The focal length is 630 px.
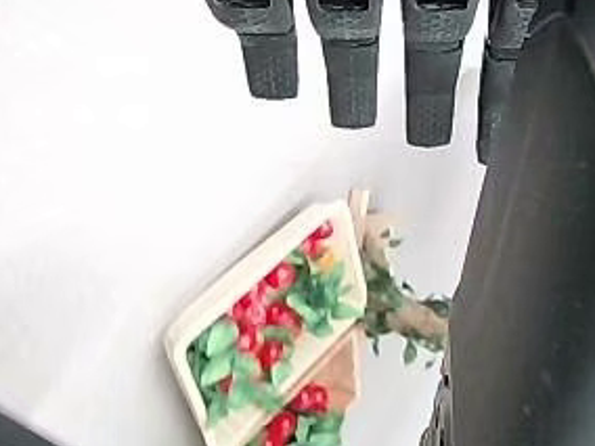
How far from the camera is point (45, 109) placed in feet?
2.41

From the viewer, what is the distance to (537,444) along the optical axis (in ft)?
0.21

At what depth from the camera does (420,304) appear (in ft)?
4.34

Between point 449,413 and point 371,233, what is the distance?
1270 millimetres

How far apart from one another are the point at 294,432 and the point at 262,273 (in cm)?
34.4

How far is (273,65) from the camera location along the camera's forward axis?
6.03 inches

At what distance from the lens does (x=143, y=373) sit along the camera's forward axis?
977 mm

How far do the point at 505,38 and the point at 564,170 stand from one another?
0.08m

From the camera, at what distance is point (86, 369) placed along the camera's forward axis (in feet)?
2.92

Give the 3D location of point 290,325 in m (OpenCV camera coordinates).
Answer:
(-0.005, 0.176, 1.140)

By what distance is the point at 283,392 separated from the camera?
1.15 m

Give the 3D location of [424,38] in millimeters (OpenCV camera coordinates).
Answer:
(28, -40, 132)

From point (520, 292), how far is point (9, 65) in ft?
2.37

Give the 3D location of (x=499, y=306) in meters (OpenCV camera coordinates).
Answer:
(0.022, 0.009, 0.067)

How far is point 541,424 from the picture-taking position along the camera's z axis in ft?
0.21

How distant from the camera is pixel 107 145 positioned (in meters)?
0.81
